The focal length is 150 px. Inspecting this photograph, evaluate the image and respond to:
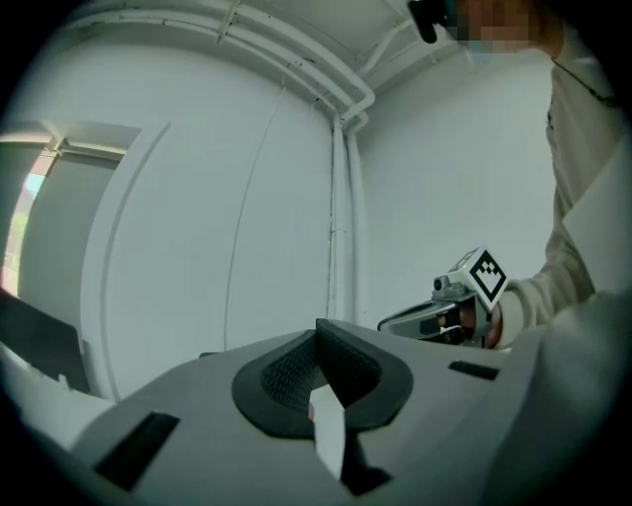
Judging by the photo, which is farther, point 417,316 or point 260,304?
point 260,304

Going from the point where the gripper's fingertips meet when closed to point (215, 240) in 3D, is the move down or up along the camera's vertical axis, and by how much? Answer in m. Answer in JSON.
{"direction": "up", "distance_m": 0.083}

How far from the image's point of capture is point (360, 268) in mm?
913

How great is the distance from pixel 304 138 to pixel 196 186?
798 mm

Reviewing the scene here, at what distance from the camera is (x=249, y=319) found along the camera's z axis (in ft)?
1.758

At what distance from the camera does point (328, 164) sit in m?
1.028

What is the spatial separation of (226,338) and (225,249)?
343mm

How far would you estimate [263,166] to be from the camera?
688mm

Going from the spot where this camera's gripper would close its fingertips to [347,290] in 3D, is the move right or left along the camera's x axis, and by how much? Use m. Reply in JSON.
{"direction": "right", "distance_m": 0.169}

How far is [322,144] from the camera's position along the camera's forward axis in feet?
3.395

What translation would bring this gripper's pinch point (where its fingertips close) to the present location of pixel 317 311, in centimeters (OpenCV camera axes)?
(-0.5, 28.1, 64.0)

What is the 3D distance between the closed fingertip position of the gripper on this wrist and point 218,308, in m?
0.545

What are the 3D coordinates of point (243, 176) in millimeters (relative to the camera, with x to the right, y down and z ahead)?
(-340, -334, 615)

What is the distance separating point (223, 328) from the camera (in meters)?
0.468

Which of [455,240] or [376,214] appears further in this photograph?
[376,214]

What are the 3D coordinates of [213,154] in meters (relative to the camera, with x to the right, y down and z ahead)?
(-0.464, -0.423, 0.531)

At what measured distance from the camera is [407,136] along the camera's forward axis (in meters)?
0.995

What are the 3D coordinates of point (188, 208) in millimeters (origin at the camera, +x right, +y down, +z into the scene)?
(-486, -152, 454)

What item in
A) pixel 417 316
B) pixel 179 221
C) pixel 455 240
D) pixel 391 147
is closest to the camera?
pixel 417 316

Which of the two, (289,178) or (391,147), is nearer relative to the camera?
(289,178)

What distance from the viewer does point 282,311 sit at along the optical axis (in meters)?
0.633

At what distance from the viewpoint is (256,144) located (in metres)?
0.676

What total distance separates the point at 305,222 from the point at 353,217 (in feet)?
1.307

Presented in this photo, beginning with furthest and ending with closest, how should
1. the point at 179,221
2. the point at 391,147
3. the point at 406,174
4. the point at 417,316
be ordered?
the point at 391,147 > the point at 406,174 > the point at 179,221 > the point at 417,316

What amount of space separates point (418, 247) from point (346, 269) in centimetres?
47.0

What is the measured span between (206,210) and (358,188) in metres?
0.992

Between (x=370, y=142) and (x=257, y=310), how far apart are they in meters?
1.676
